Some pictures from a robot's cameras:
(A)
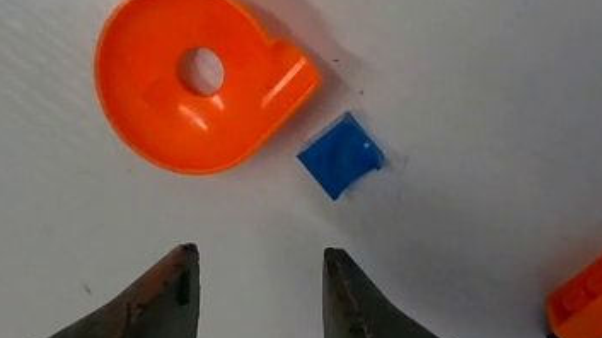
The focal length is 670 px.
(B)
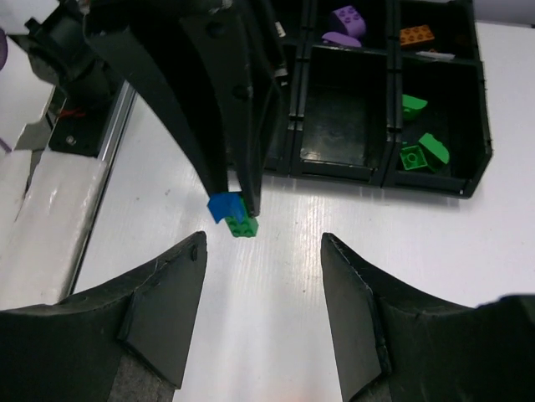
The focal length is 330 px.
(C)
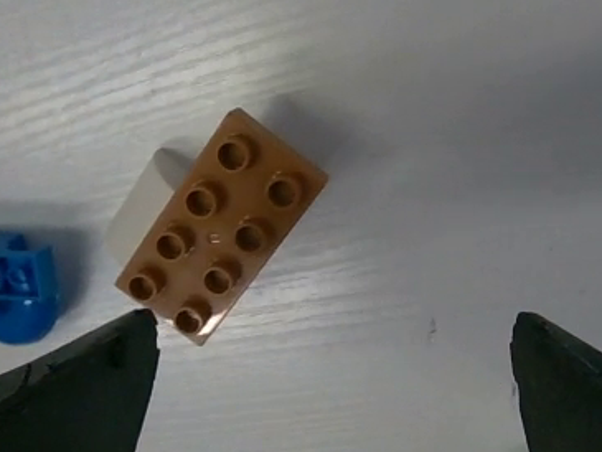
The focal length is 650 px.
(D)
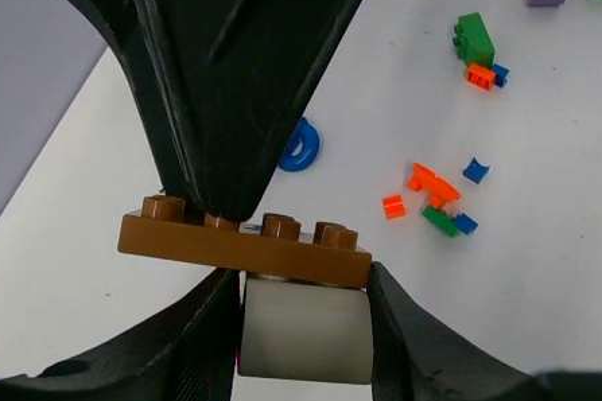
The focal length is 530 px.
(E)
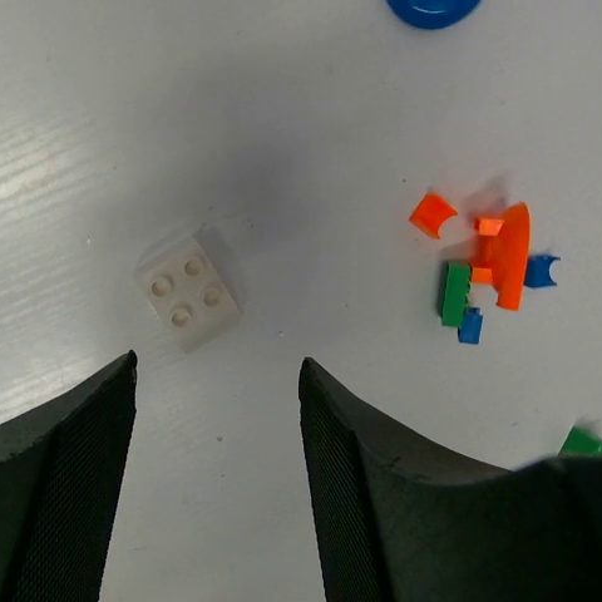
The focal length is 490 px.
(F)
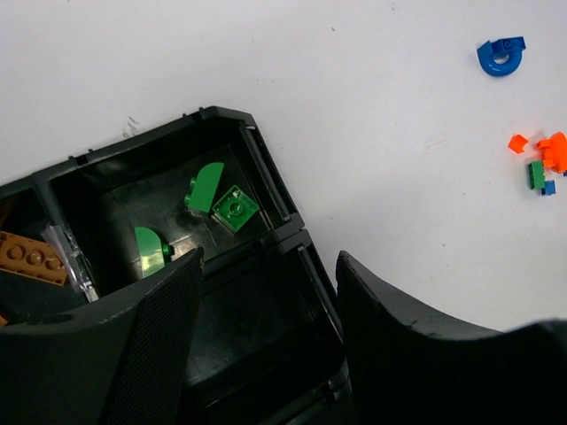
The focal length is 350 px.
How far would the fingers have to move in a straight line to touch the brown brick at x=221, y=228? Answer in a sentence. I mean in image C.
Distance from the claw tips to the brown brick at x=221, y=228 is estimated at 4.7 cm.
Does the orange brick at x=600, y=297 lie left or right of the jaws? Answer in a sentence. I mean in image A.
The orange brick at x=600, y=297 is positioned to the gripper's right.
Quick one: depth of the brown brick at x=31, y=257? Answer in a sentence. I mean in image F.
Relative to the camera, the brown brick at x=31, y=257 sits at a depth of 30.1 cm.
